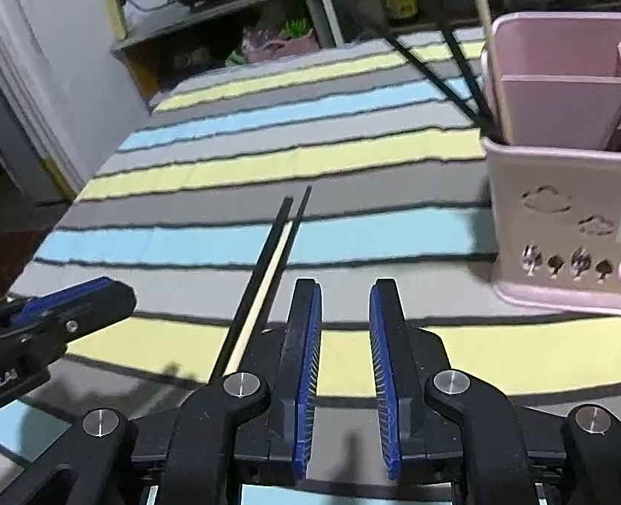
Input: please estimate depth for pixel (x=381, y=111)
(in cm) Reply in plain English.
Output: From where the picture was taken, pixel (x=381, y=111) is about 45.1 centimetres away.
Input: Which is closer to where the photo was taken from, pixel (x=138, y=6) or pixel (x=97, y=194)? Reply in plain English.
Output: Comparing how far pixel (x=138, y=6) and pixel (x=97, y=194) are from the camera, the nearer is pixel (x=97, y=194).
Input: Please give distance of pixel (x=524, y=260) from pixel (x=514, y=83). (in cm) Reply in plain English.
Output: Measured in 3D, the distance from pixel (x=524, y=260) to pixel (x=514, y=83) is 9.6 centimetres.
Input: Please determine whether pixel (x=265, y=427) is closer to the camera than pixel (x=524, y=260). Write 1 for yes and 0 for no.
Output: 1
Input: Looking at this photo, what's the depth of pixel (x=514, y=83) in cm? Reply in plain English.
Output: Measured from the camera, pixel (x=514, y=83) is 20.5 centimetres away.
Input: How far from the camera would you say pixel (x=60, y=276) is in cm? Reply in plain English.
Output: The camera's distance to pixel (x=60, y=276) comes out to 42.7 centimetres.
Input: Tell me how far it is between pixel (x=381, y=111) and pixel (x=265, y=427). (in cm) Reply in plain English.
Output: The distance from pixel (x=381, y=111) to pixel (x=265, y=427) is 42.0 centimetres.
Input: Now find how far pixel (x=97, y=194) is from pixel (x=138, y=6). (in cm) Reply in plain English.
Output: A string stretched from pixel (x=138, y=6) to pixel (x=97, y=194) would measure 128.3 centimetres.
